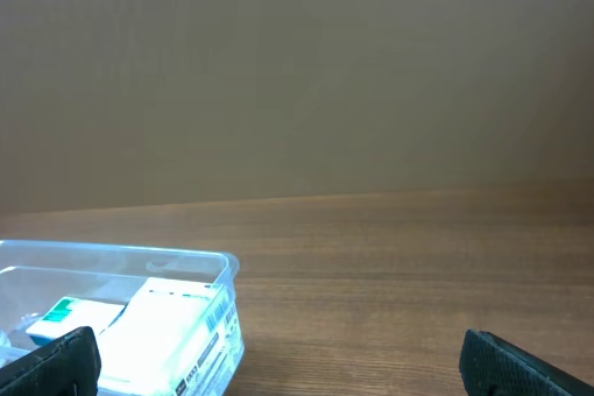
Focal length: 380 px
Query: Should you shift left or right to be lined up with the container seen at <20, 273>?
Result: left
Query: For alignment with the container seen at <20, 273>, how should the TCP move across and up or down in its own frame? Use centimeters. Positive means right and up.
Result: (-29.9, -16.5)
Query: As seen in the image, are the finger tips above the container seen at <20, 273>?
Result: no
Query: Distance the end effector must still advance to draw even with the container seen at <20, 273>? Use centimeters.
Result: 27.1
